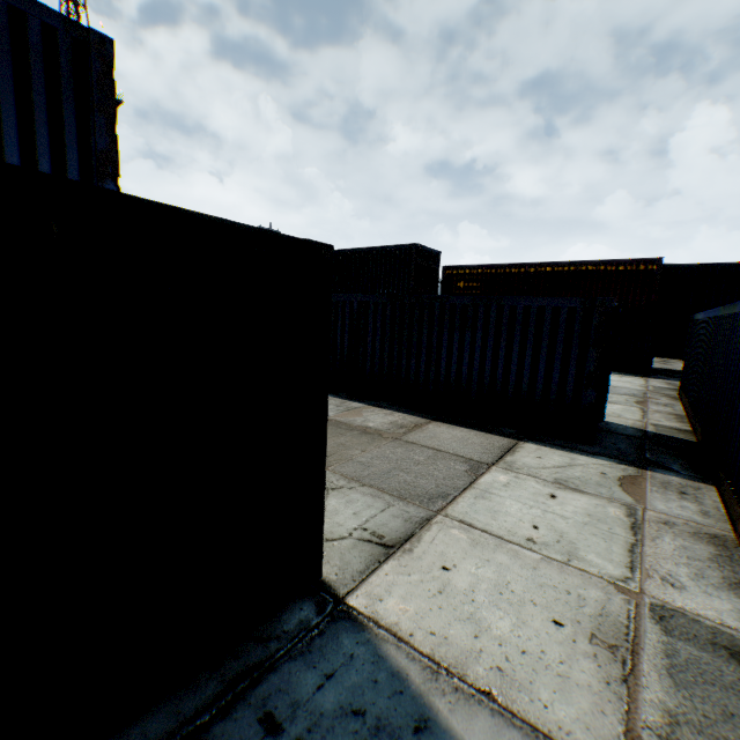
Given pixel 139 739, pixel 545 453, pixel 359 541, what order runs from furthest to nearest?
pixel 545 453, pixel 359 541, pixel 139 739

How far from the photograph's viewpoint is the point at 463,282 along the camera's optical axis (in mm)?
25172

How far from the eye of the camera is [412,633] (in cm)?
292

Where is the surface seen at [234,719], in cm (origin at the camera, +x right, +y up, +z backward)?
(-82, -212, -225)

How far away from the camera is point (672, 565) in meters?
3.91

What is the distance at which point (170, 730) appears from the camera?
2.17m

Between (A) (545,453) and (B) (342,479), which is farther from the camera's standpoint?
(A) (545,453)

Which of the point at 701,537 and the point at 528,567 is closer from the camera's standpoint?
the point at 528,567

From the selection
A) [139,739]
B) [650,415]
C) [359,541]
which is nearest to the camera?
[139,739]

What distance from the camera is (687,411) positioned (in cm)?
1084

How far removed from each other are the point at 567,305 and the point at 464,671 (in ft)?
23.2

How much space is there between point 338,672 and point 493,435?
6.19 m

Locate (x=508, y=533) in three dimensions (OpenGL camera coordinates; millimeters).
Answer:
(1625, -1924, -4352)

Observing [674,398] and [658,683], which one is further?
[674,398]

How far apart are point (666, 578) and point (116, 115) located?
8.78 metres

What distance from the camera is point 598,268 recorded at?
2048 cm

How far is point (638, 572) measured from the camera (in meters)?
3.77

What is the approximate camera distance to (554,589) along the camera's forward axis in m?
3.48

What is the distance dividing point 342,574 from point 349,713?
1253 mm

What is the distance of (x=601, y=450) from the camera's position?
7.40m

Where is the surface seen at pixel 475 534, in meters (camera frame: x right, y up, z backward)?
(1.23, -1.91, -4.29)

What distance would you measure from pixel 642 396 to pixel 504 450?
31.7 ft

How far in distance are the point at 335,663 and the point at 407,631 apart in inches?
24.2
